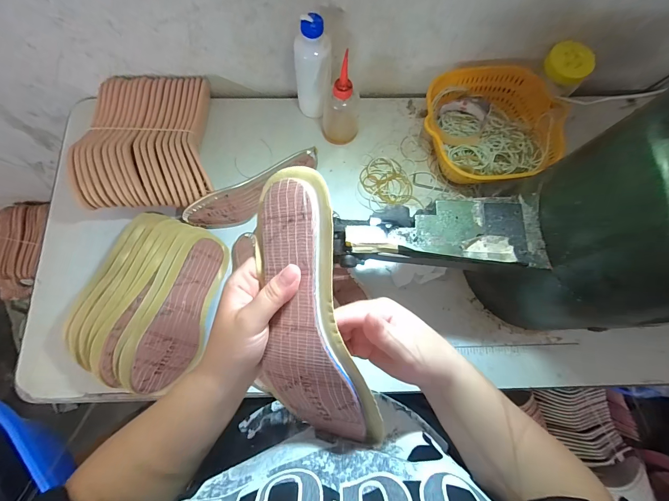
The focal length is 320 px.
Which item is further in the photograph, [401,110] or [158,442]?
[401,110]

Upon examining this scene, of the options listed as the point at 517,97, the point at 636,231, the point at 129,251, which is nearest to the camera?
the point at 636,231

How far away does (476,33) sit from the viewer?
49.0 centimetres

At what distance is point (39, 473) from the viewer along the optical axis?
0.47m

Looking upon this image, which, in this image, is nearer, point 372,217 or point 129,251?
point 372,217

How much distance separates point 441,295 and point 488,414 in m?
0.25

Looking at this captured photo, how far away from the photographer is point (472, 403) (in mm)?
286

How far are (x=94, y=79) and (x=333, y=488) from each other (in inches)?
27.54

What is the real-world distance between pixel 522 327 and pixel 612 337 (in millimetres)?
290

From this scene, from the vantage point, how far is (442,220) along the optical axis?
0.36 meters

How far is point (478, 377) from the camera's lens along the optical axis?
0.964 feet

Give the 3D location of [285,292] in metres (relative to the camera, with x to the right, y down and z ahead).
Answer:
(-0.039, 0.033, 0.250)

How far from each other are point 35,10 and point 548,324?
2.753ft

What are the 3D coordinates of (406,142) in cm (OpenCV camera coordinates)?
(13.1, -19.7, 57.8)

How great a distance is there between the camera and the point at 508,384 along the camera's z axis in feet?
1.60

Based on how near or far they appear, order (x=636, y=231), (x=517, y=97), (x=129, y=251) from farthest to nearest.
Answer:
(x=517, y=97) > (x=129, y=251) > (x=636, y=231)

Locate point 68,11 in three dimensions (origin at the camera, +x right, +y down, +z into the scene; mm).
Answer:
(-366, -329, 437)

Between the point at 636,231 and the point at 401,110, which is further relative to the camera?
the point at 401,110

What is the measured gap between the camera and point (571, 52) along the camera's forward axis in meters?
0.49

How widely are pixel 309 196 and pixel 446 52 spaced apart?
0.43 metres

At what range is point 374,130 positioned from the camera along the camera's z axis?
588mm

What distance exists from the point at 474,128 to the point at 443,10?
174 millimetres

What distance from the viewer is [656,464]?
3.080 ft
